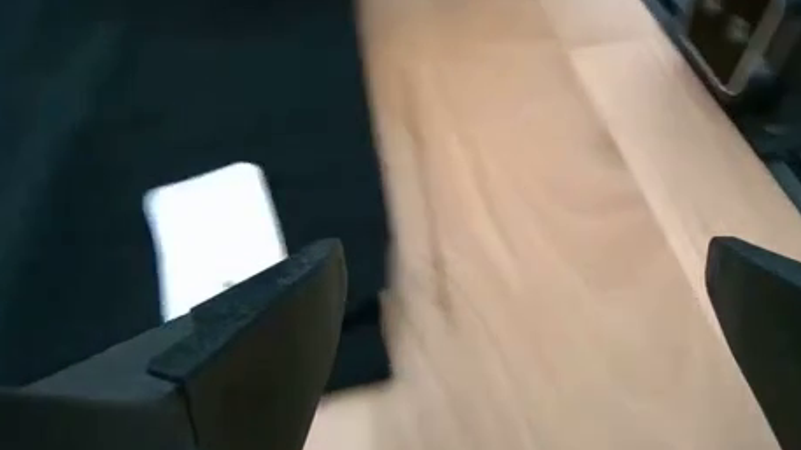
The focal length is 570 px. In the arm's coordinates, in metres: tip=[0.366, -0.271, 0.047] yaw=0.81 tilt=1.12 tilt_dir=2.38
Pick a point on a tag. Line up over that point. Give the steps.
Tag: pixel (216, 230)
Spot straight below the gripper: (512, 402)
Gap right in the image ≈ -0.096 m
Gap up in the image ≈ 0.055 m
Image right, in the arm's axes = (cos(yaw), sin(yaw)) = (cos(0.81), sin(0.81)) = (0.689, 0.724)
Image up, in the arm's axes = (-sin(yaw), cos(yaw)) = (-0.724, 0.689)
Move = gap right * image right + gap up * image up = -0.096 * (0.689, 0.724) + 0.055 * (-0.724, 0.689) = (-0.106, -0.032) m
Target = tip + move = (0.366, -0.271) + (-0.106, -0.032) = (0.260, -0.303) m
Distance to move = sqrt((-0.106)^2 + (-0.032)^2) = 0.111 m
Lined up before moving (within 0.02 m)? 0.111 >= 0.02, so no
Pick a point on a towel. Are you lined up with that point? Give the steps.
Towel: pixel (100, 151)
Spot straight below the gripper: (512, 402)
Gap right in the image ≈ -0.152 m
Gap up in the image ≈ 0.093 m
Image right, in the arm's axes = (cos(yaw), sin(yaw)) = (cos(0.81), sin(0.81)) = (0.689, 0.724)
Image up, in the arm's axes = (-sin(yaw), cos(yaw)) = (-0.724, 0.689)
Move = gap right * image right + gap up * image up = -0.152 * (0.689, 0.724) + 0.093 * (-0.724, 0.689) = (-0.172, -0.046) m
Target = tip + move = (0.366, -0.271) + (-0.172, -0.046) = (0.194, -0.317) m
Distance to move = sqrt((-0.172)^2 + (-0.046)^2) = 0.178 m
Lined up (within 0.02 m)? 0.178 >= 0.02, so no
